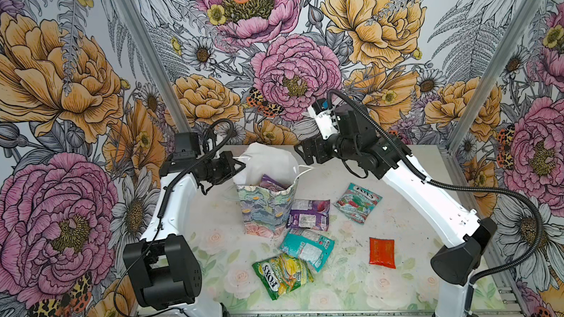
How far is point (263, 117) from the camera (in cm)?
115.5
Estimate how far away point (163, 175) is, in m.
0.583
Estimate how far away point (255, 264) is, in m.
0.874
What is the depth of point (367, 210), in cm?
100.0
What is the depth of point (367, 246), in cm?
93.9
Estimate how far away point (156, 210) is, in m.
0.510
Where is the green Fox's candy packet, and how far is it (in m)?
(285, 270), 0.845 m
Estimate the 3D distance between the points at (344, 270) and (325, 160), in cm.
41.4
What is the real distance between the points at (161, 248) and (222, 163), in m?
0.331
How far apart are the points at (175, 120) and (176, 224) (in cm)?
76.6
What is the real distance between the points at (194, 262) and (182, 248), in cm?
5.7
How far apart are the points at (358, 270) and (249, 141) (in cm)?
74.5
